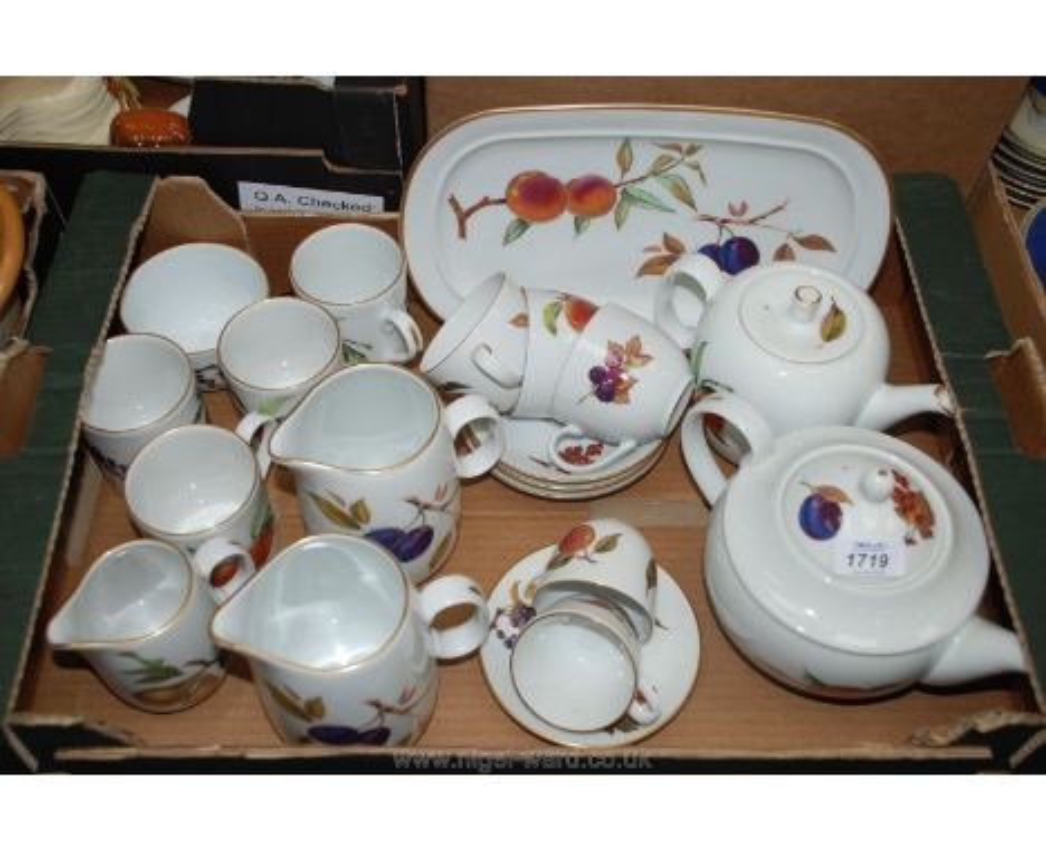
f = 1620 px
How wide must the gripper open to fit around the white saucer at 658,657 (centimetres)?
13.9 centimetres

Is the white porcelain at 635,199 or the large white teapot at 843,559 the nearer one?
the large white teapot

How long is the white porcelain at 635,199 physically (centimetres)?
34.6 centimetres

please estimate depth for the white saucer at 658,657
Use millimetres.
1052 millimetres

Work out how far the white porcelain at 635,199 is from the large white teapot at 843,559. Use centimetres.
34.6 centimetres

